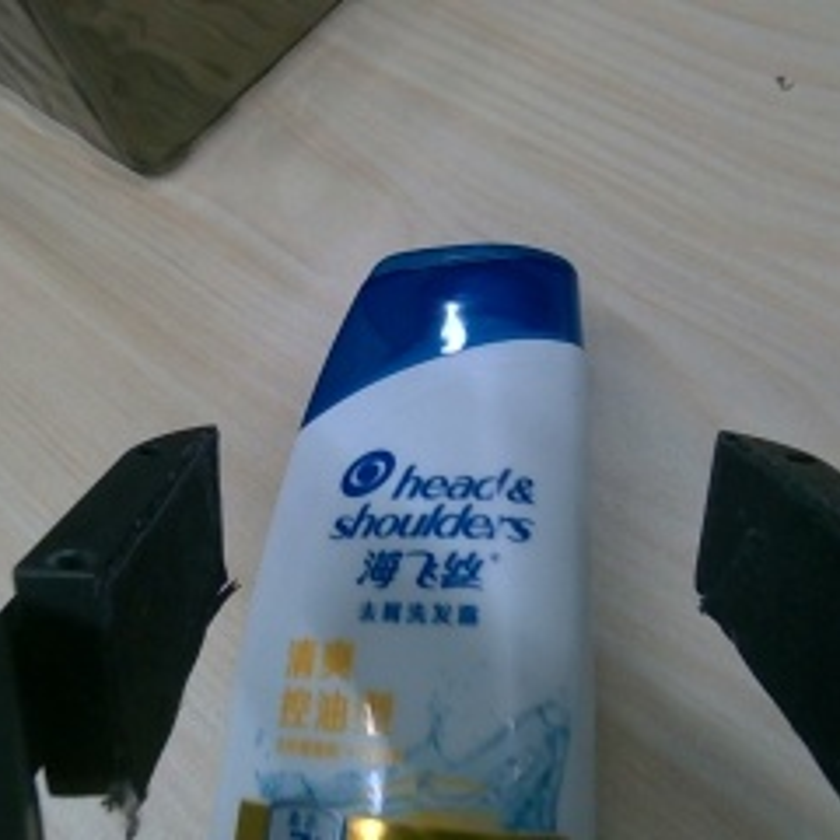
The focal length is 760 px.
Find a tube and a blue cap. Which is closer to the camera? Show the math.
Tube: at (411, 726), depth: about 10.9 cm
Blue cap: at (453, 299), depth: about 14.0 cm
Comparison: 10.9 < 14.0
Closer to the camera: tube
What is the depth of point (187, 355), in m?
0.183
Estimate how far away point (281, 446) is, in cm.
17.0
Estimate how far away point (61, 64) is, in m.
0.173
